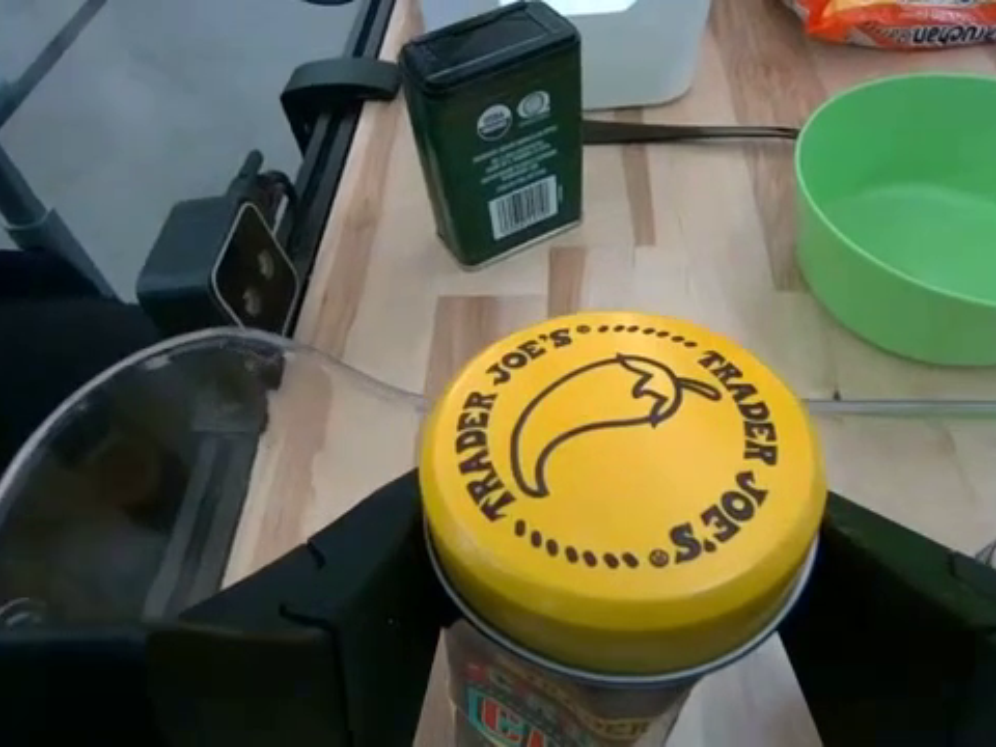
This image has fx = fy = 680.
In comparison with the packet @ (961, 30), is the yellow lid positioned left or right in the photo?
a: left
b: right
a

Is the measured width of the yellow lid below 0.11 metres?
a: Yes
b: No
a

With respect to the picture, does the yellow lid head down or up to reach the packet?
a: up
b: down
a

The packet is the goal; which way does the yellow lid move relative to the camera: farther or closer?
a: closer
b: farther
b

